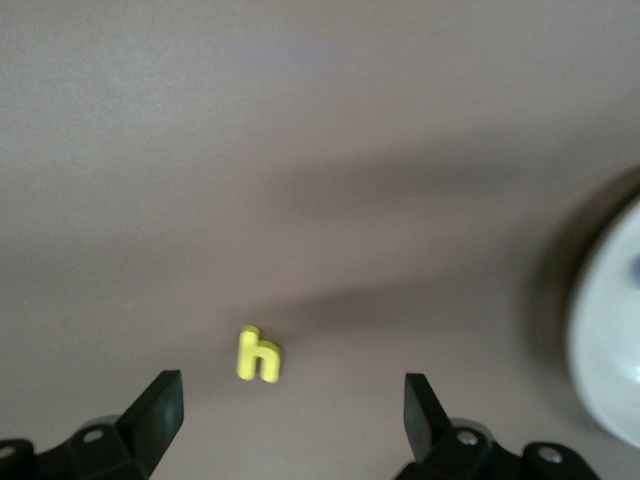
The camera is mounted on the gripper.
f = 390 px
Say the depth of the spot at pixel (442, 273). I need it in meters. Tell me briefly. The depth of the spot at pixel (442, 273) is 0.23 m.
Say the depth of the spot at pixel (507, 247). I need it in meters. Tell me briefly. The depth of the spot at pixel (507, 247) is 0.22 m.
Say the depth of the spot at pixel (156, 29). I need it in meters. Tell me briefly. The depth of the spot at pixel (156, 29) is 0.19 m.
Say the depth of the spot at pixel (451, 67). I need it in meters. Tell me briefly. The depth of the spot at pixel (451, 67) is 0.20 m.
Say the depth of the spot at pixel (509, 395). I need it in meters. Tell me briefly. The depth of the spot at pixel (509, 395) is 0.25 m.
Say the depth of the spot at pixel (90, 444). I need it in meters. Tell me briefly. The depth of the spot at pixel (90, 444) is 0.10 m.
